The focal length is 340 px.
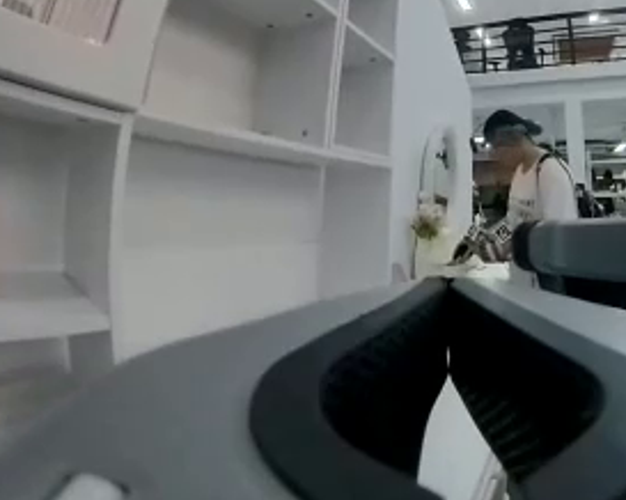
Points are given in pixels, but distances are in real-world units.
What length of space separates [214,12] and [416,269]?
140.5 centimetres

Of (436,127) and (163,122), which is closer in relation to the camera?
(163,122)

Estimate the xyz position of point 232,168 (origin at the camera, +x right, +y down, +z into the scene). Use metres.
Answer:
(-0.197, -0.184, 0.861)

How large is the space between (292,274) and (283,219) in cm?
16.4

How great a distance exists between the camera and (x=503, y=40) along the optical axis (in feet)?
12.859

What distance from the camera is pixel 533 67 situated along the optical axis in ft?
12.296

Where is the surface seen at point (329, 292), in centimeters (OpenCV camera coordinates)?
(4.7, 13.1, 115.3)

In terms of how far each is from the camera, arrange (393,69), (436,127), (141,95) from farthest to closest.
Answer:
(436,127)
(393,69)
(141,95)

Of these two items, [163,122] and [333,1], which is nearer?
[163,122]

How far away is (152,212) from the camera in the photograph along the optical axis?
0.732 m

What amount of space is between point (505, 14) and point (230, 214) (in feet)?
20.662

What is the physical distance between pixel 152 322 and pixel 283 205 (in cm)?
44.1

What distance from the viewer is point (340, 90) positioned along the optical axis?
1.000 m

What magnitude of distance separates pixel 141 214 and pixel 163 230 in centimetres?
6.0

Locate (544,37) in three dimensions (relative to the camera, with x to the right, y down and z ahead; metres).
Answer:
(3.214, -2.907, 3.519)

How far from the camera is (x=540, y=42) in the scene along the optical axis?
3534 mm

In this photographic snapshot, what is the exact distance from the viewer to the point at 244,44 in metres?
0.785

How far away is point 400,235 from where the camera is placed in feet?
5.270

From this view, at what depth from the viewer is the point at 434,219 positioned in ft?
5.178

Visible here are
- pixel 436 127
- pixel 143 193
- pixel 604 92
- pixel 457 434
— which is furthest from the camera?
pixel 604 92

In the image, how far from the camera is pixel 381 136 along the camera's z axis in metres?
0.940

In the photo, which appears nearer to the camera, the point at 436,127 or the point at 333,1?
the point at 333,1

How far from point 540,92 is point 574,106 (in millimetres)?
507
